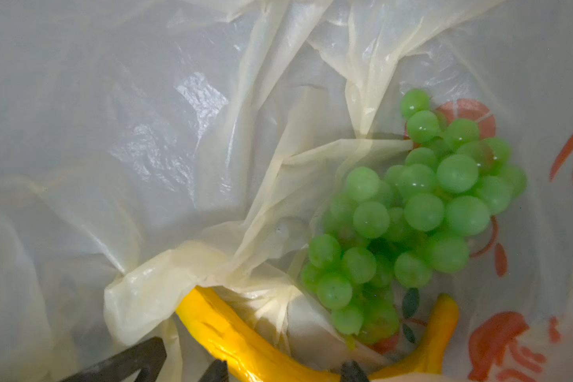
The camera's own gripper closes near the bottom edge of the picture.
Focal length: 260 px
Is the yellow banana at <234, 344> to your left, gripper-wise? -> Yes
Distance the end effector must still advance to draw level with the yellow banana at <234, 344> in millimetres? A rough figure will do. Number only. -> 43
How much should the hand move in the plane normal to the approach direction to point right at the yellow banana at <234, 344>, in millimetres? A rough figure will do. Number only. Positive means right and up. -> -28, -38
